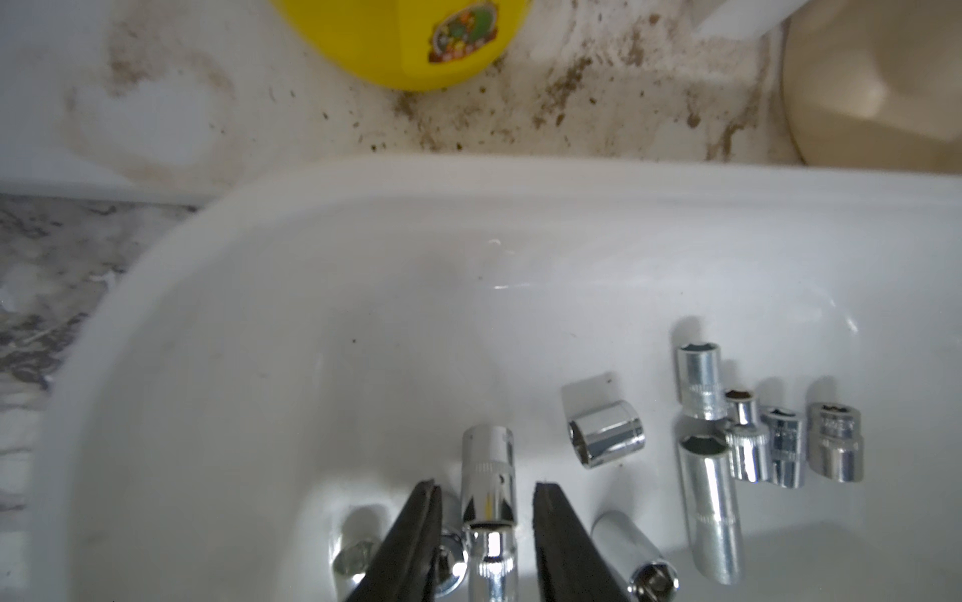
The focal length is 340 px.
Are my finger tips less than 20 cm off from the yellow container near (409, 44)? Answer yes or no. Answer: yes
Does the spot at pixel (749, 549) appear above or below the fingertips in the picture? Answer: below
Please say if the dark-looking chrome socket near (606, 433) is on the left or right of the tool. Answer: right
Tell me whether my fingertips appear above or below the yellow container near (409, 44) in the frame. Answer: below
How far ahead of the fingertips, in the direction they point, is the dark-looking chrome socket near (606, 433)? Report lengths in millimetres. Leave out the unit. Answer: 24
